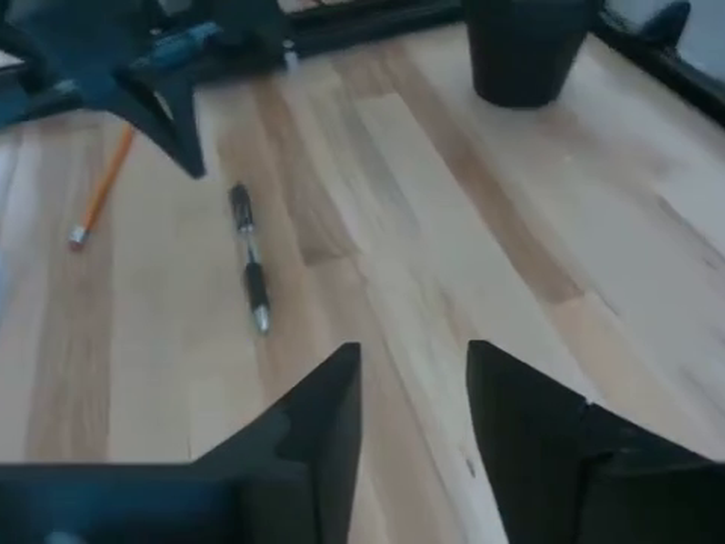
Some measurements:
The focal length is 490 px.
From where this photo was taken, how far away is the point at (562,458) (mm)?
64mm
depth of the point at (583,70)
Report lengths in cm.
46.7cm
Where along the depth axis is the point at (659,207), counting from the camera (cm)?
34.4cm
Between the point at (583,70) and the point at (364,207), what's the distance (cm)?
27.5cm
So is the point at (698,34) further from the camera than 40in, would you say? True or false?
false
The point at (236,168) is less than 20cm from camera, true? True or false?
false
